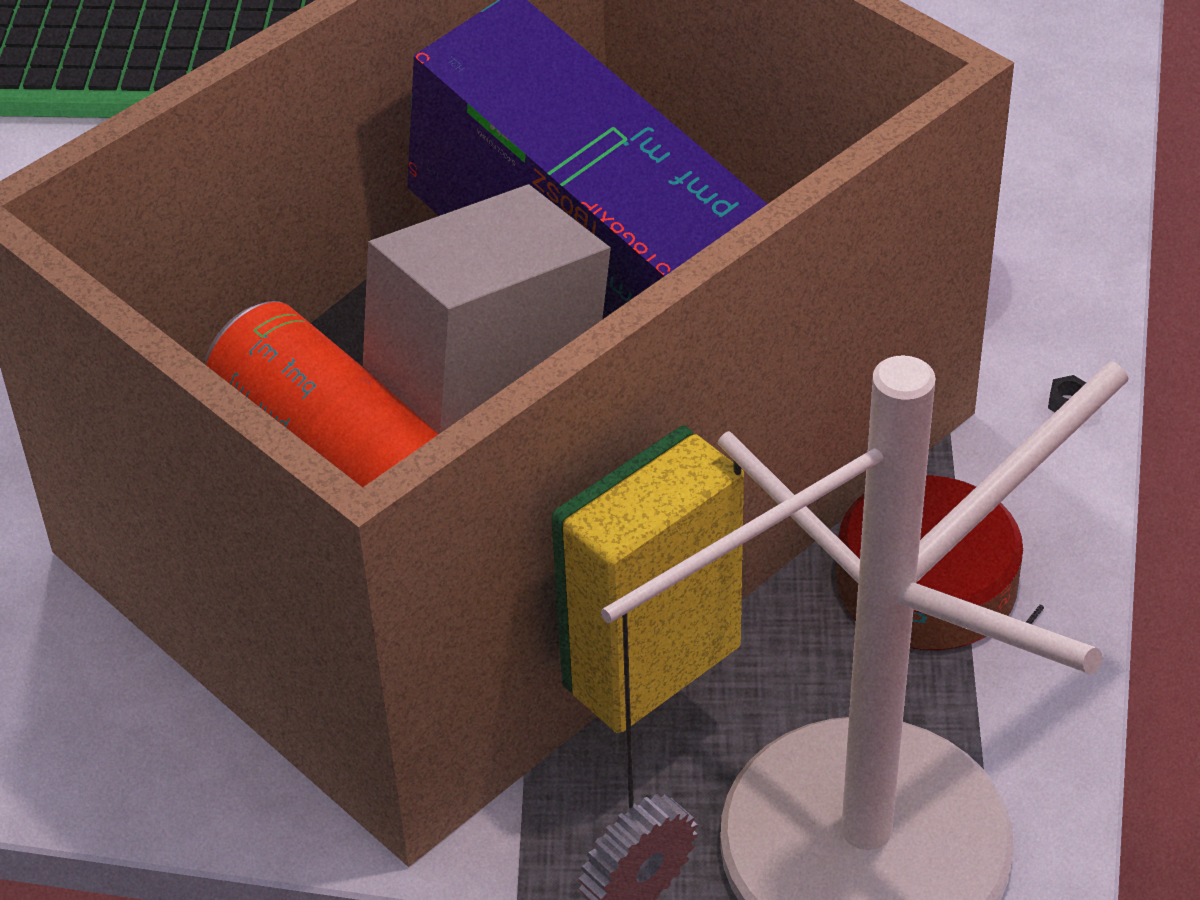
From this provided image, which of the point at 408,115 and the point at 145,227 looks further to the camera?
the point at 408,115

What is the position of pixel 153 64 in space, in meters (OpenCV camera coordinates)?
(-0.258, -0.223, 1.455)

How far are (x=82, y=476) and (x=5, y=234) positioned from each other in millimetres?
130

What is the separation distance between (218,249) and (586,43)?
0.784ft

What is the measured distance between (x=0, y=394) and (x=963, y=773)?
0.54 meters

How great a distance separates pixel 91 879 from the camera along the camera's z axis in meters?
1.11

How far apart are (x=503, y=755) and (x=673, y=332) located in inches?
8.26

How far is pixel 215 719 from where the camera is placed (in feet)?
3.76

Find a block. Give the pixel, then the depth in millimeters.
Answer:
(478, 300), 1022 millimeters

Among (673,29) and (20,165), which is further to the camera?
(20,165)

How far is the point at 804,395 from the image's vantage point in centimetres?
112.4

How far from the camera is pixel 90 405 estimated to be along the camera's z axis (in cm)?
106.8

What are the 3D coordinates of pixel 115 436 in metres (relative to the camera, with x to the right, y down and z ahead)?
(-0.205, -0.006, 1.065)

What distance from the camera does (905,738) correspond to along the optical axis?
1109mm

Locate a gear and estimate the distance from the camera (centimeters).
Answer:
[640,852], 91.8 centimeters

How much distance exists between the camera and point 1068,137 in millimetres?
1413

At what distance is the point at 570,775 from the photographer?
111.7 centimetres

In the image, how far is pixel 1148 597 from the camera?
2372 millimetres
